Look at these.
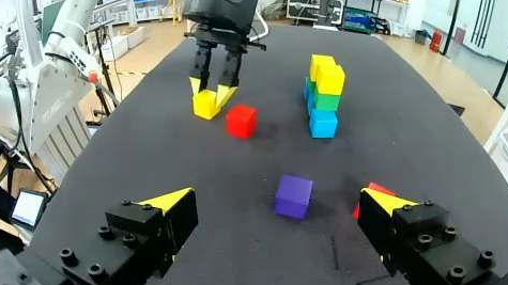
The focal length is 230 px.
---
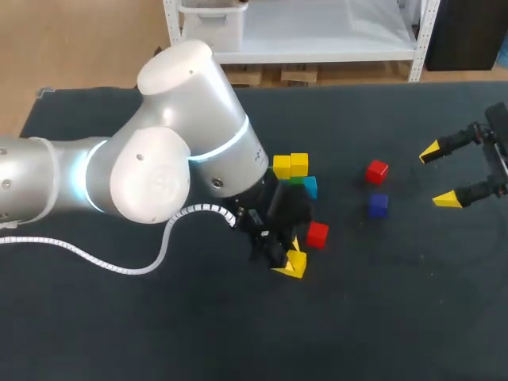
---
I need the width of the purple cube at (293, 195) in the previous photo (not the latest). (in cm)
3.0 cm
